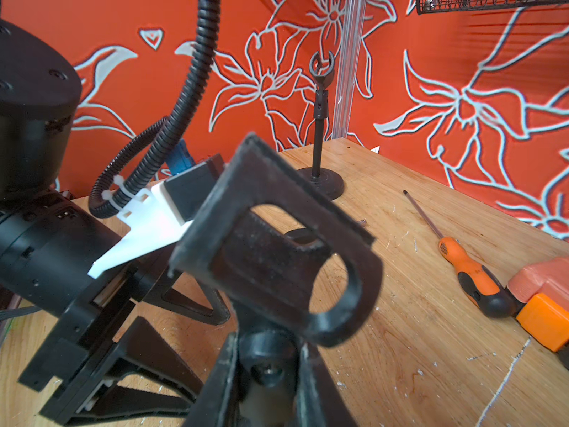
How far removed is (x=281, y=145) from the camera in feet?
2.325

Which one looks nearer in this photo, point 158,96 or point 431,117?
point 158,96

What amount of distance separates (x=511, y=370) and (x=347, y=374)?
0.501 feet

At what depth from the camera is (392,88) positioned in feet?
1.945

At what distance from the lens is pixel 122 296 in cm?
13.5

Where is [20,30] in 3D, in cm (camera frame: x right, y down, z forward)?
(-12.5, -8.1, 10.3)

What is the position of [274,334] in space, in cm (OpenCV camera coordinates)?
(-0.3, 3.2, 7.0)

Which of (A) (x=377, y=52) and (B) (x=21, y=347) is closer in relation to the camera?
(B) (x=21, y=347)

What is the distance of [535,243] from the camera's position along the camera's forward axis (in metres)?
0.375

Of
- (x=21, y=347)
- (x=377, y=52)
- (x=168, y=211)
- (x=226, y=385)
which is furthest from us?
(x=377, y=52)

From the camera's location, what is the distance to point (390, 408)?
0.691 ft

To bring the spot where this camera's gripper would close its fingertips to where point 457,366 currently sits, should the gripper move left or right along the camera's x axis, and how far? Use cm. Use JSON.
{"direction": "right", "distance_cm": 16.8}

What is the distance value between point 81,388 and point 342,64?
770 mm

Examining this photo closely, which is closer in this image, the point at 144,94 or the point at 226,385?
the point at 226,385

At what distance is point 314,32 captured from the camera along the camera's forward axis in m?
0.600

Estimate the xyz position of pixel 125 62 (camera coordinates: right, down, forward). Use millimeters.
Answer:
(-314, -278, 445)

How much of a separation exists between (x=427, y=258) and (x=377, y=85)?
0.461 m

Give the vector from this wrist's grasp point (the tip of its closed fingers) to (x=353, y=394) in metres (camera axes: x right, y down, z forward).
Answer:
(0.065, 0.099, 0.121)

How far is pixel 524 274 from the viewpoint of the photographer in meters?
0.261

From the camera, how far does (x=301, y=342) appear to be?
7.0 cm

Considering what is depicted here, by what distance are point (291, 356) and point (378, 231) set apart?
357 mm

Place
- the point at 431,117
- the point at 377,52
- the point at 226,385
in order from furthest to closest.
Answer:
the point at 377,52 > the point at 431,117 > the point at 226,385

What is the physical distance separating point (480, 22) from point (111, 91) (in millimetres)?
688

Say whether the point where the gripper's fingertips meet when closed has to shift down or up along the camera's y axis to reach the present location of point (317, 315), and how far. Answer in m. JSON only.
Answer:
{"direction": "up", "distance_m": 0.021}

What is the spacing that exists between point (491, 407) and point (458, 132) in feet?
1.462

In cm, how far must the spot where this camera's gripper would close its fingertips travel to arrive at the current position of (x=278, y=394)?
2.9

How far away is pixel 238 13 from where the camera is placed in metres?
0.502
